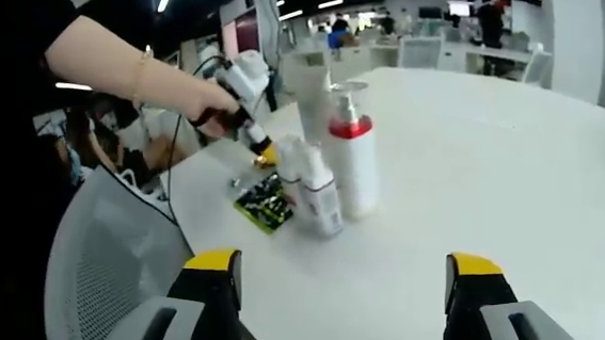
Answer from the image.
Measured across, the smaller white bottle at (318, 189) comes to 35 mm.
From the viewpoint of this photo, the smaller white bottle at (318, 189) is 215 mm away.
